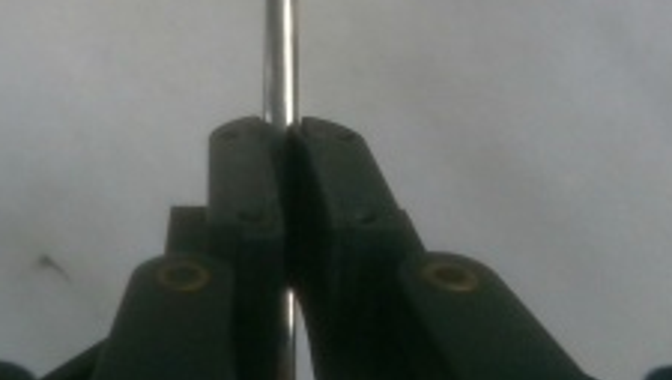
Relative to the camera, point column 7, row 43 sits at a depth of 15.6 cm.
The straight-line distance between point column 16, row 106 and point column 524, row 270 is 14.4 cm.
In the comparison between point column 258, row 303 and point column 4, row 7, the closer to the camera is point column 258, row 303.
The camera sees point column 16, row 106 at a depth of 15.8 cm.
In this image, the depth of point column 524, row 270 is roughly 19.0 cm.
